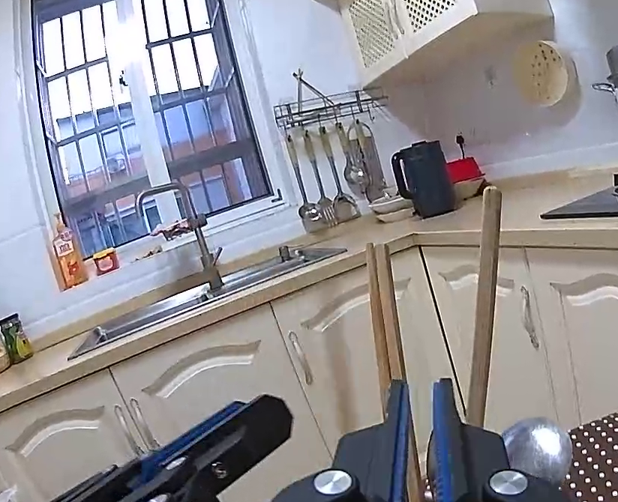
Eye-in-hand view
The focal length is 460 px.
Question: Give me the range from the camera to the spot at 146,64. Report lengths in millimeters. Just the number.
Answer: 1630

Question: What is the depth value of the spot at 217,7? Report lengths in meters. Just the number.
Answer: 1.710

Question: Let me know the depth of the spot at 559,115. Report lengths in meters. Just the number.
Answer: 1.260

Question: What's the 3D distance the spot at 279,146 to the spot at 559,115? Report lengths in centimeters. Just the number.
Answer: 99.4

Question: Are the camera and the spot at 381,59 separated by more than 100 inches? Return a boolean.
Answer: False

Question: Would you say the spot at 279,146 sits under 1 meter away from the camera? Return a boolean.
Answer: False

